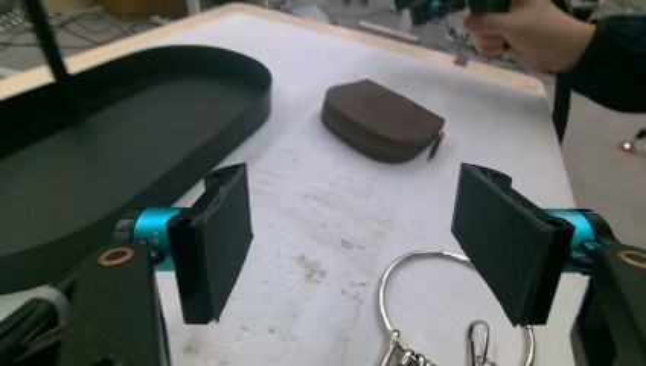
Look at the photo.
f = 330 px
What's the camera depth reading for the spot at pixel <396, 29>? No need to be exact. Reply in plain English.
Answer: Measured from the camera, the spot at pixel <396, 29> is 103 inches away.
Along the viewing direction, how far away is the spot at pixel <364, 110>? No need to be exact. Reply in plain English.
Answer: The range from the camera to the spot at pixel <364, 110> is 12 inches.
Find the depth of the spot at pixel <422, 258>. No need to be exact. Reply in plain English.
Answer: The range from the camera to the spot at pixel <422, 258> is 9 inches.
